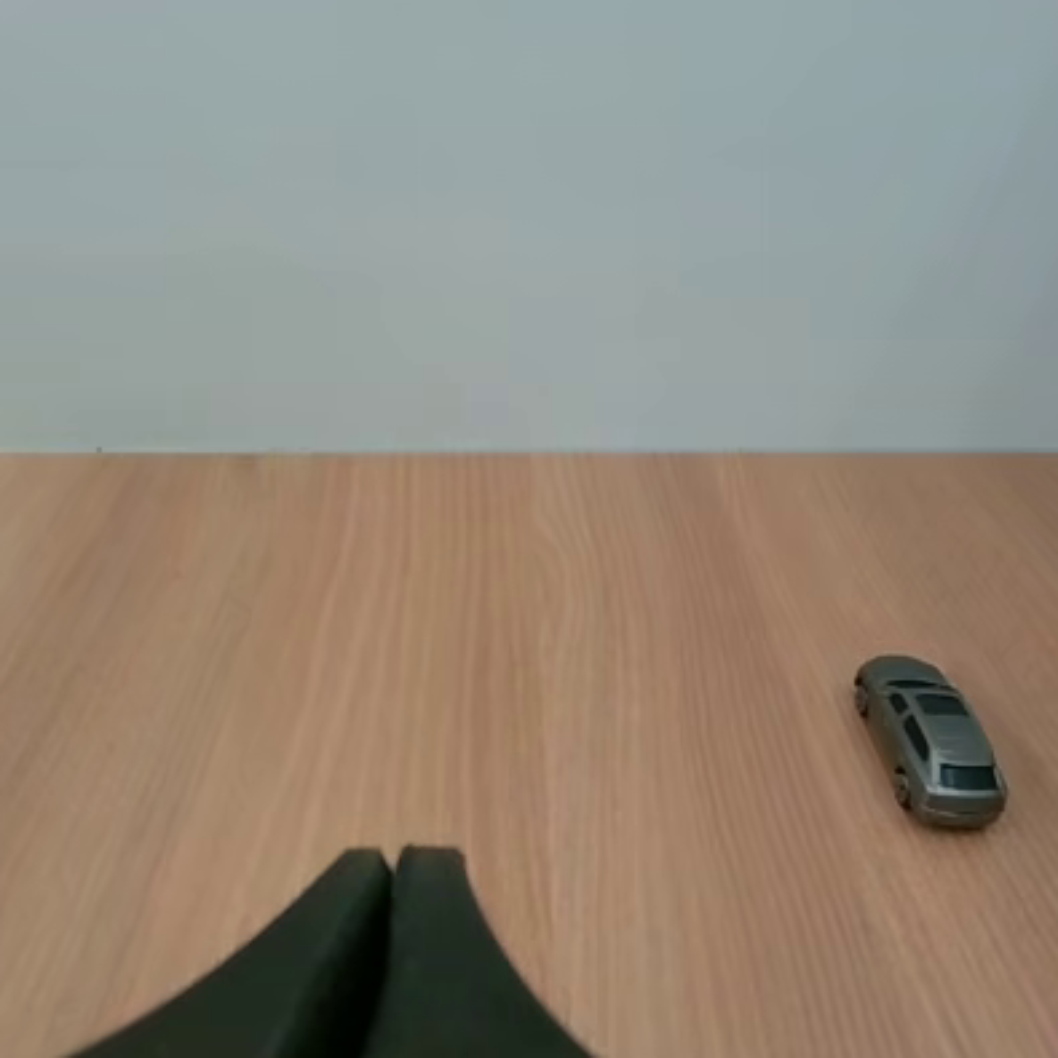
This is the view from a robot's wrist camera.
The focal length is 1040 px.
What's the depth to the grey toy car, in centimetres? A rough figure will do. Digits only.

29

would the grey toy car be more than 5 cm across
Yes or no?

No

